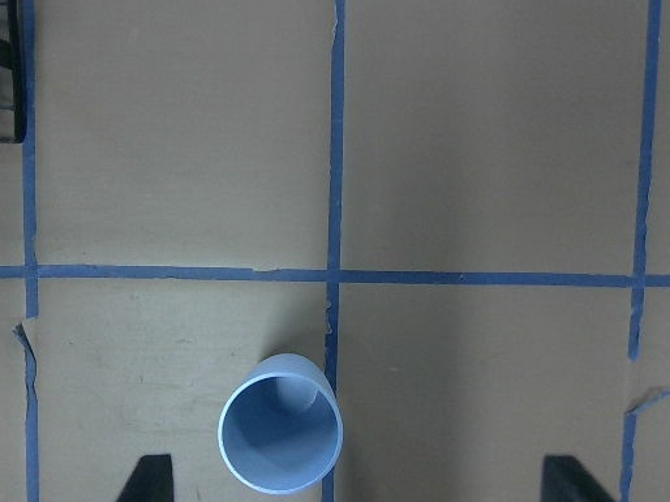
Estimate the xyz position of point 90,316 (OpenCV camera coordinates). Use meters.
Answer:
(-0.195, 0.052, 0.474)

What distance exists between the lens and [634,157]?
482mm

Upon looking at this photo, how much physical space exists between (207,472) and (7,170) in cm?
29.0

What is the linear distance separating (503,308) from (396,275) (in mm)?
89

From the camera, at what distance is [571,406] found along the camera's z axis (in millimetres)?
493

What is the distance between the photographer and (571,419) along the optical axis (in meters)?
0.494

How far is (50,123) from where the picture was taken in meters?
0.463

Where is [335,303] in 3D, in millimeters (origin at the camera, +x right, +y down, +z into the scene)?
(0, 42, 481)

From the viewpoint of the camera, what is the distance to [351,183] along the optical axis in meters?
0.475

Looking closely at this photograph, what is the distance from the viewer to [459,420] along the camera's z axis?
49.1 centimetres

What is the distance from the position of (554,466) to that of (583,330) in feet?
1.242

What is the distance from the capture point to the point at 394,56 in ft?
1.541

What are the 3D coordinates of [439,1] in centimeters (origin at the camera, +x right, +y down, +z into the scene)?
(8.0, -19.1, 46.8)

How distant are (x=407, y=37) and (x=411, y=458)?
1.093ft

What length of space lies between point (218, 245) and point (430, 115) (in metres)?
0.195

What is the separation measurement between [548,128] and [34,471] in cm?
49.4

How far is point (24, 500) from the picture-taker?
482 millimetres

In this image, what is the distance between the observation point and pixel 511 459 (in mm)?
495
